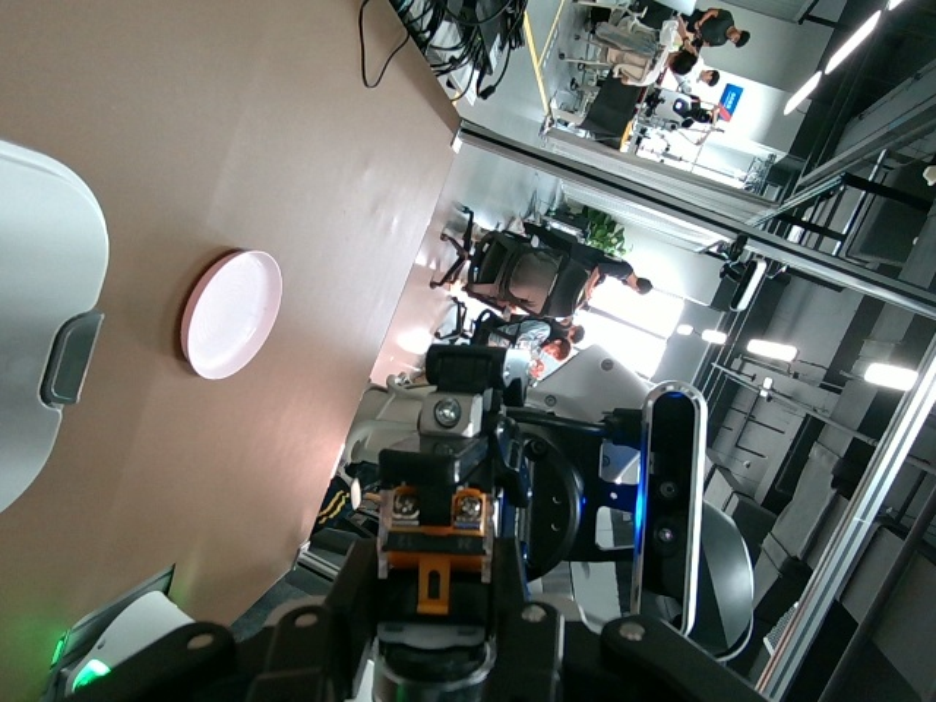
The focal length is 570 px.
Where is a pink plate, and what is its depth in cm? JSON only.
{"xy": [231, 307], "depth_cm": 77.8}
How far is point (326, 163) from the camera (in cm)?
87.9
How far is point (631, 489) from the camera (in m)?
0.283
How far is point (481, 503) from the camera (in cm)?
15.5
